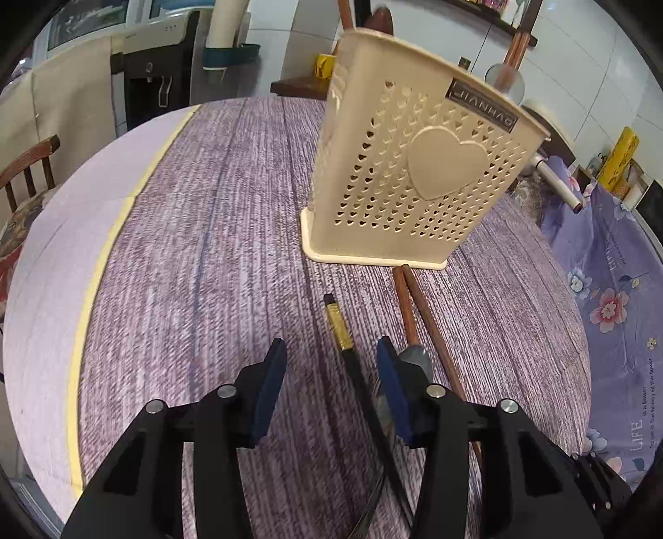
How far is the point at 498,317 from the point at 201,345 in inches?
9.62

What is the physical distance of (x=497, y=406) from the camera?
0.063 metres

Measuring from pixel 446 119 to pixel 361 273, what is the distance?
4.89 inches

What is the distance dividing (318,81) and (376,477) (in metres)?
0.992

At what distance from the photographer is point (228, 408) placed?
67 millimetres

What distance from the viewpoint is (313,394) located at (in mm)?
131

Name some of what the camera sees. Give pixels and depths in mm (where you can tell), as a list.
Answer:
- cream perforated utensil holder (414, 186): 141 mm
- wooden chair (29, 174)
- black chopstick (352, 368): 140 mm

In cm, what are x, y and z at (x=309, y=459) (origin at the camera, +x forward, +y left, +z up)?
(10.8, 1.2, -9.4)

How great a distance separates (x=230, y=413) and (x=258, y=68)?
0.922m

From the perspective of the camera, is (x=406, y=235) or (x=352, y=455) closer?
(x=352, y=455)

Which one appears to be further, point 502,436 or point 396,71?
point 396,71

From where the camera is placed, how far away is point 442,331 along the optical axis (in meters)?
0.177

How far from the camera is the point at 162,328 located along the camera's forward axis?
0.128m

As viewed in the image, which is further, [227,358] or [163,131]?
[163,131]

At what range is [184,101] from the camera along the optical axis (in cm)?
48.7

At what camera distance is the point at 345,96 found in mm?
98

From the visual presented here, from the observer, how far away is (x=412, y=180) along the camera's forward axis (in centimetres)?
13.6

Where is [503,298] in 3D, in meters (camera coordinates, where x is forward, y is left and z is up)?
(0.220, -0.178, -0.021)
